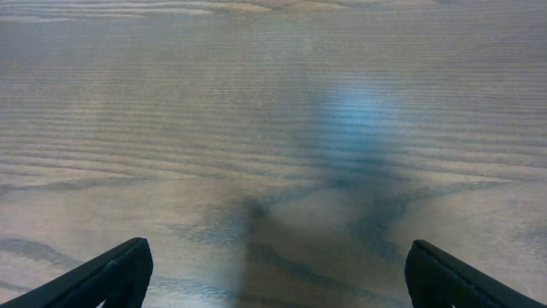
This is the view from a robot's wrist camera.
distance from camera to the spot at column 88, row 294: 7 cm
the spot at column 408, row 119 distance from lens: 21 cm
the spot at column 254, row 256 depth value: 18 cm
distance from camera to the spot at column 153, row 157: 22 cm
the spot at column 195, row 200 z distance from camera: 20 cm
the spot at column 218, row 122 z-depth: 22 cm
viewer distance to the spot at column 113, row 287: 8 cm
